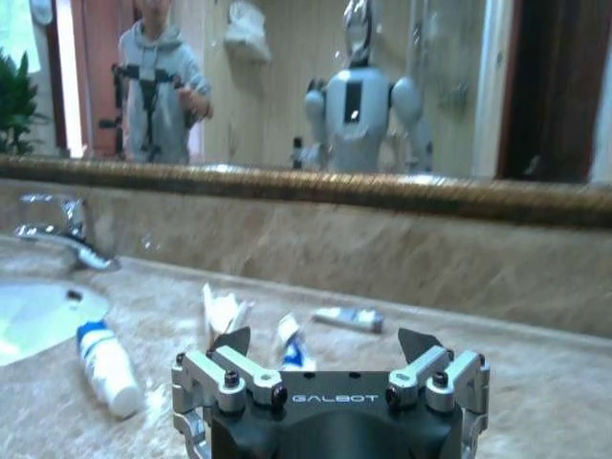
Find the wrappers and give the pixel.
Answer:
(223, 314)

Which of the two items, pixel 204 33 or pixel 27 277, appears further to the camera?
pixel 204 33

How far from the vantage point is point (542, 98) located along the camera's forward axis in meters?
1.33

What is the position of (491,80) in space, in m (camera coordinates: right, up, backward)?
(1.135, 0.727, -1.902)

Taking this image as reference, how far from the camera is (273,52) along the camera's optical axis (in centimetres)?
304.4

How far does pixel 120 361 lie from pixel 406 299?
1.459 feet

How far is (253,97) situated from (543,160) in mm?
2315

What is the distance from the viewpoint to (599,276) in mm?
472

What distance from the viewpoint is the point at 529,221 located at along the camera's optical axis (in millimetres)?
492

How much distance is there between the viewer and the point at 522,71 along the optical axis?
1.40 m

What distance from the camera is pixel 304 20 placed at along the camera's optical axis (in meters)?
2.96

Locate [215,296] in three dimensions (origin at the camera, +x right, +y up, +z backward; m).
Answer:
(-0.174, -0.083, -0.587)

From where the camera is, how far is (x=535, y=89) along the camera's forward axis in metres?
1.38

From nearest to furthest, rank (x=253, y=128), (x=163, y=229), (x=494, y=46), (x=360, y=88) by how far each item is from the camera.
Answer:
(x=163, y=229)
(x=360, y=88)
(x=494, y=46)
(x=253, y=128)

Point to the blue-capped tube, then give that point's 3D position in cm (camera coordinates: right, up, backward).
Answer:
(105, 363), at (-21.2, -9.9, -32.5)

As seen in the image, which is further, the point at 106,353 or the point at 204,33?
the point at 204,33

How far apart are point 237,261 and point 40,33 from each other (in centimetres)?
170.7

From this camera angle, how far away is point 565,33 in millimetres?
1198

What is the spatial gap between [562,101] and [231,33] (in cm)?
216.0
